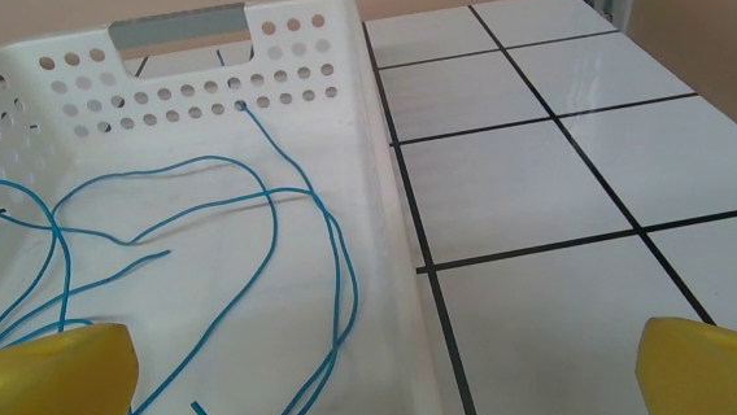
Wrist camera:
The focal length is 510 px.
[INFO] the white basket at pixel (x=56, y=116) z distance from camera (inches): 12.2
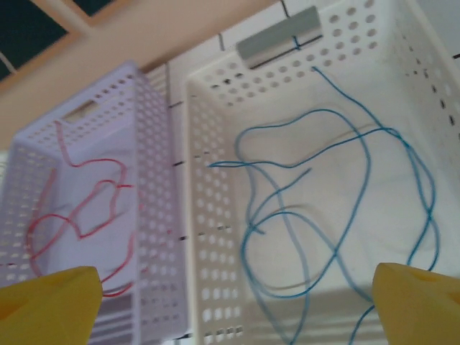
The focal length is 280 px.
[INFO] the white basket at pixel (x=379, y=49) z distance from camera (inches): 11.1
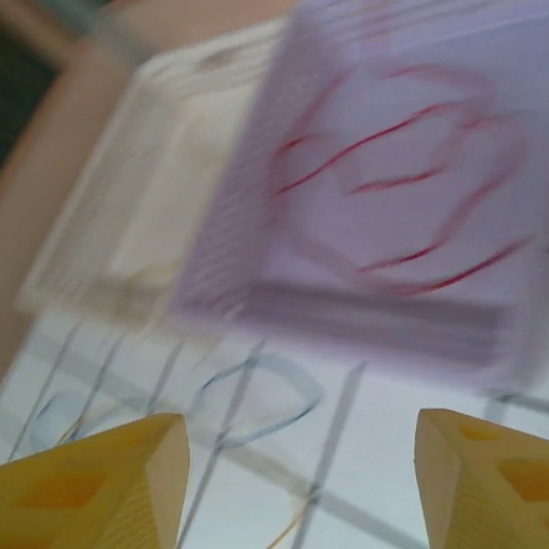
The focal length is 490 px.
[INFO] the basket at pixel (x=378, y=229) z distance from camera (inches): 15.6
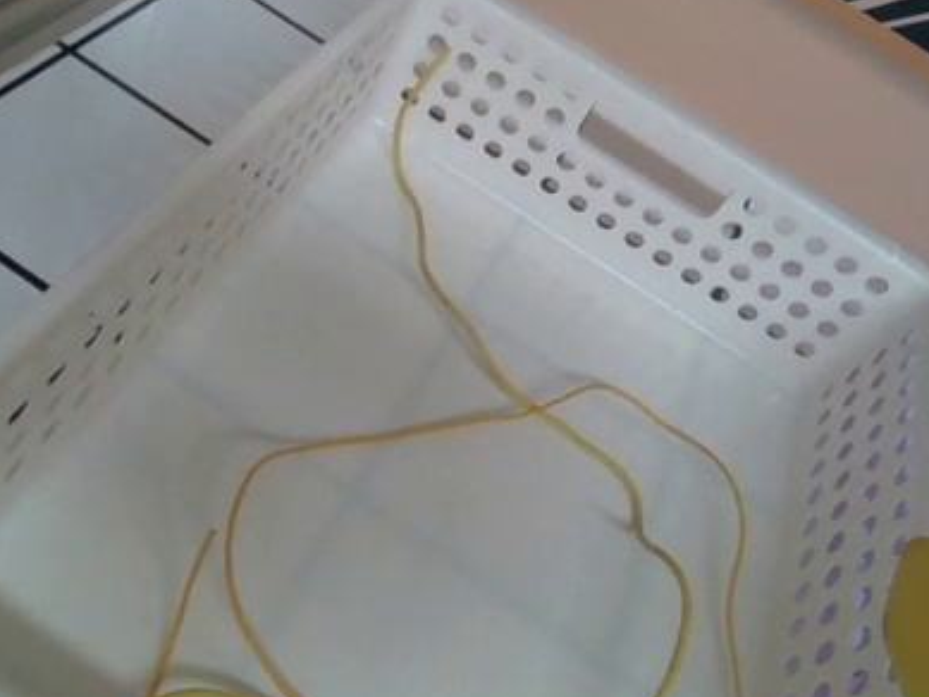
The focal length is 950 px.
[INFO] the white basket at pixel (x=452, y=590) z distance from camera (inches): 11.9
